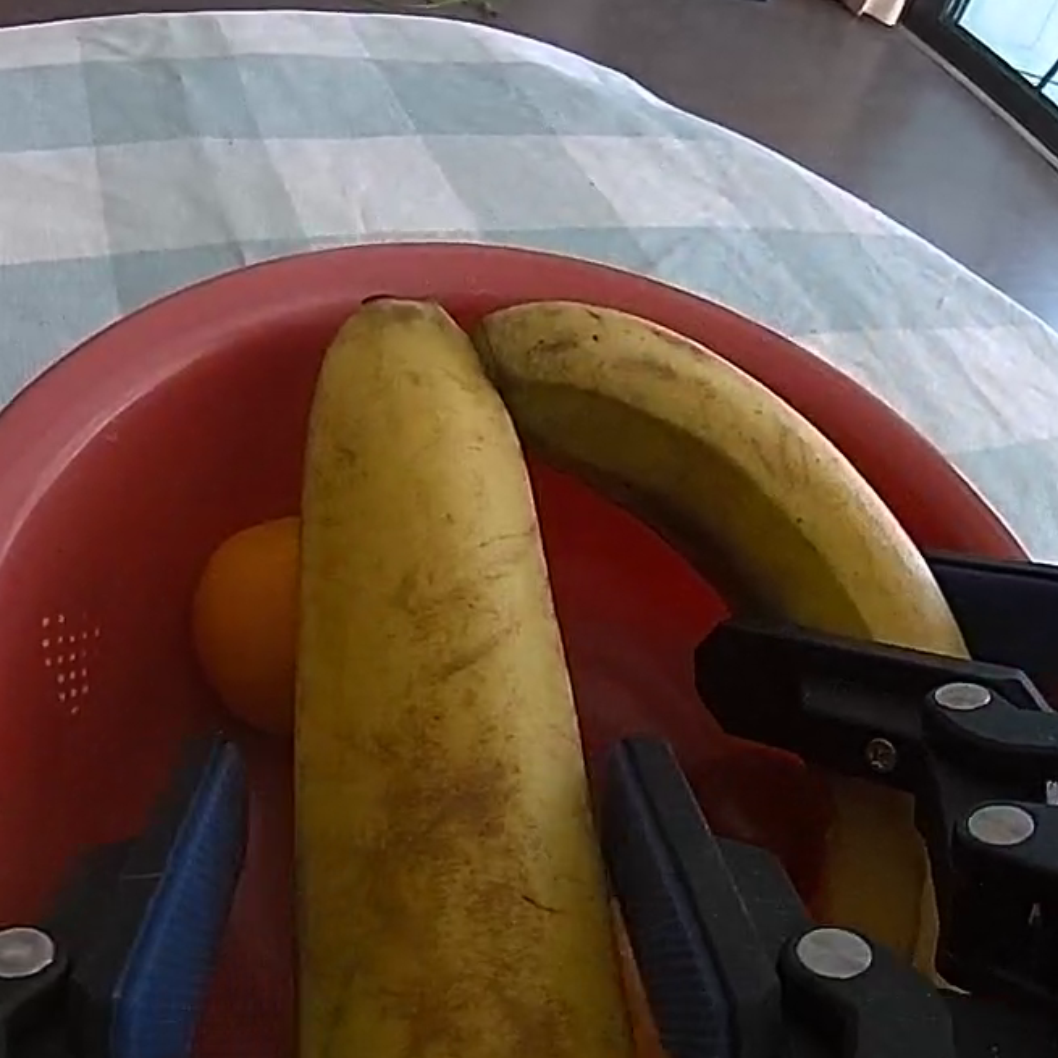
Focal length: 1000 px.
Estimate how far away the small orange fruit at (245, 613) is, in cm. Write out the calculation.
Physical size ~ 3.3 cm
Endpoints: (243, 723), (247, 526)
Size in pixels = sqrt((247 - 243)**2 + (723 - 526)**2) = 197 px
Depth = focal length * physical size / size in pixels = 1000 * 3.3 / 197 = 16.8 cm
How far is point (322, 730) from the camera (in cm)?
11.7
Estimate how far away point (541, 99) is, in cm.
35.2
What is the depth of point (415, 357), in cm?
14.8
